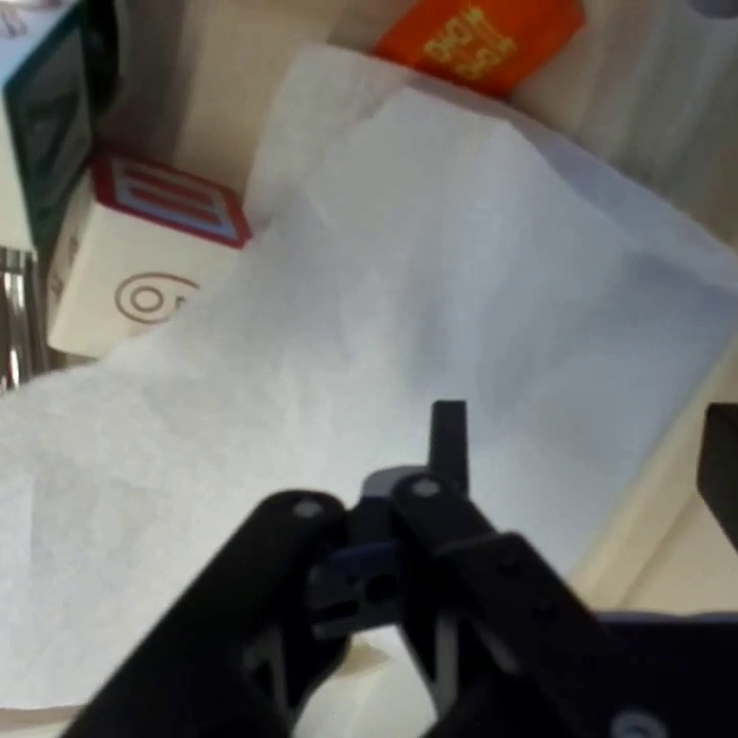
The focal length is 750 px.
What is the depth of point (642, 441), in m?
0.153
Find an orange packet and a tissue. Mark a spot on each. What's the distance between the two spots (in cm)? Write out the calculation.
Orange packet: at (483, 46), depth: about 14.9 cm
Tissue: at (402, 267), depth: about 15.8 cm
Offset in the image plane: about 4.5 cm
Depth offset = 15.8 - 14.9 = 0.9 cm
Straight-line distance = sqrt(offset in the image plane^2 + depth offset^2) = sqrt(4.5^2 + 0.9^2) = 4.6 cm
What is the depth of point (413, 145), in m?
0.146
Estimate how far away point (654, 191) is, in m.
0.164
